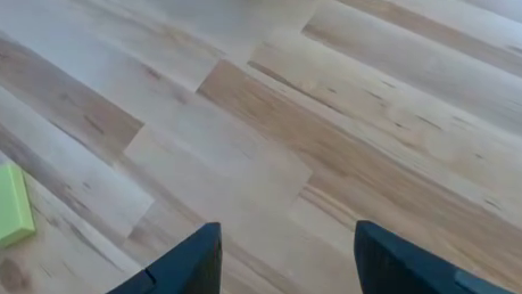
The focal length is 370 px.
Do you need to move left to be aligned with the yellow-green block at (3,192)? yes
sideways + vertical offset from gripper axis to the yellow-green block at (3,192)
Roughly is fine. Move 21 centimetres left and 6 centimetres down.
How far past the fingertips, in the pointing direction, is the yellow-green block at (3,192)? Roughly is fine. About 17 centimetres along the axis.
